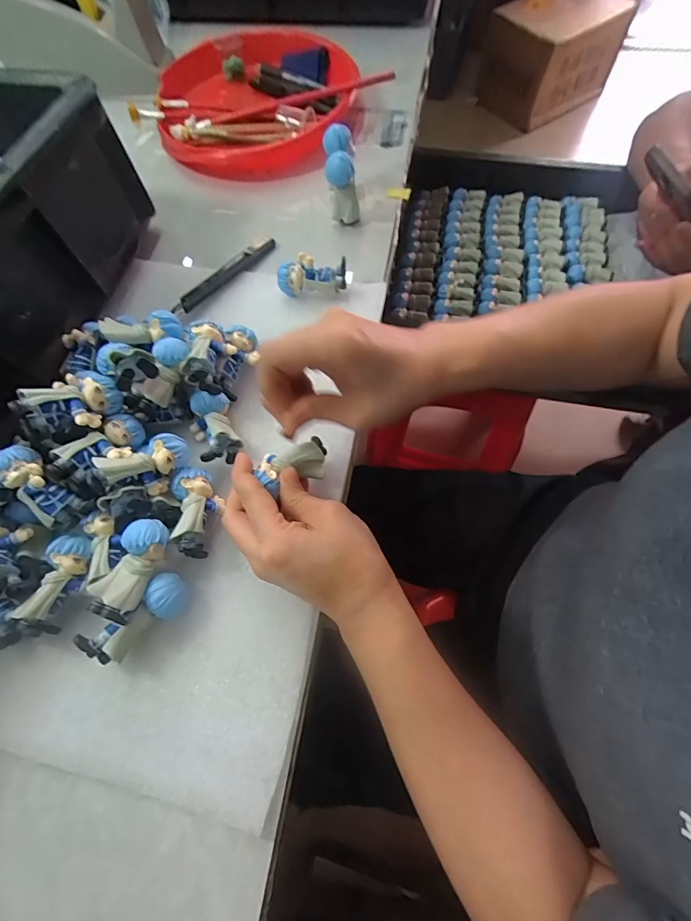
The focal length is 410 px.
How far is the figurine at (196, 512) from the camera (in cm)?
28.6
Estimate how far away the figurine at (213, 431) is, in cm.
31.5
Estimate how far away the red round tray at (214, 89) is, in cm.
50.3
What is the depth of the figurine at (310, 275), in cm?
37.1
